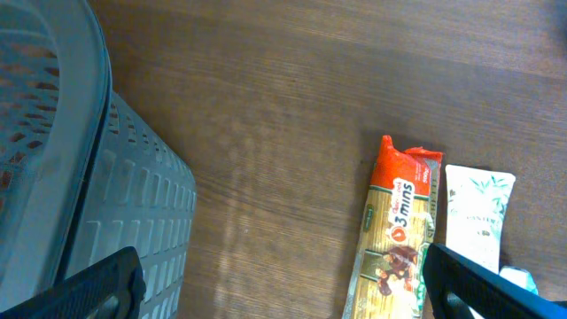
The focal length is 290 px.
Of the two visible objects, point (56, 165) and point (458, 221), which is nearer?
point (56, 165)

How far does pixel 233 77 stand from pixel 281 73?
7.1 cm

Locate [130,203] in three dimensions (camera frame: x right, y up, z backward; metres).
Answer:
(-0.101, -0.028, -0.187)

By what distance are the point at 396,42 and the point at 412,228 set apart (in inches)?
10.75

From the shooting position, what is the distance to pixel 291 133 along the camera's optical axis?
0.400 metres

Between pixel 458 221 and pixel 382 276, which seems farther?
pixel 458 221

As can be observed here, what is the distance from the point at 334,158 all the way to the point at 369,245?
12.1cm

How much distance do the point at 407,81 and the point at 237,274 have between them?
0.351m

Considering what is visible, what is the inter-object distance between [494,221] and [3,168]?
2.030 feet

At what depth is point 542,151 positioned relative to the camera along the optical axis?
0.380 meters

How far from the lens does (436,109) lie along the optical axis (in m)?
0.399

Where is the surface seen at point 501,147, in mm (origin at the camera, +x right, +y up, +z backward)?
(292, 17, -383)

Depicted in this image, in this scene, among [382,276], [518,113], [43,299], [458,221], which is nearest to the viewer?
[43,299]

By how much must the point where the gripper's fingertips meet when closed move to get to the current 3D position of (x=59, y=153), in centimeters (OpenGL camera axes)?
(-9.1, 3.6, -2.1)

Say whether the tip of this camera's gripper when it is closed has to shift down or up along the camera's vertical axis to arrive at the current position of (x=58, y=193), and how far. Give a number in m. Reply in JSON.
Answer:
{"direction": "up", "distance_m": 0.020}

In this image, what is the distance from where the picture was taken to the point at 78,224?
122 millimetres

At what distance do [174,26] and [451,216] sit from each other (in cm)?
48.0

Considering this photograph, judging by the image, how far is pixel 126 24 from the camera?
45.3cm

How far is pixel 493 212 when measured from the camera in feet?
1.125

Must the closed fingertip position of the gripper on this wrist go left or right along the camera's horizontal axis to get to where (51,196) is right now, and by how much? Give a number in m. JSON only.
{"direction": "left", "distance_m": 0.091}

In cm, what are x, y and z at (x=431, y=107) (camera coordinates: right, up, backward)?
(20.6, 7.4, -40.0)

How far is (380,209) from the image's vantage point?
0.335m

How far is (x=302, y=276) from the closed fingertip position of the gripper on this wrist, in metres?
0.286

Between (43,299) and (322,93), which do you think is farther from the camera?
(322,93)

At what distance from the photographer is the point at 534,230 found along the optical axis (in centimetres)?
35.7

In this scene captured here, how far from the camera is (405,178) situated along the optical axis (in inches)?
13.09

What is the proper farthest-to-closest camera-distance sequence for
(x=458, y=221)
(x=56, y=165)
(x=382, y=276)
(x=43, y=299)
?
(x=458, y=221) > (x=382, y=276) > (x=56, y=165) > (x=43, y=299)
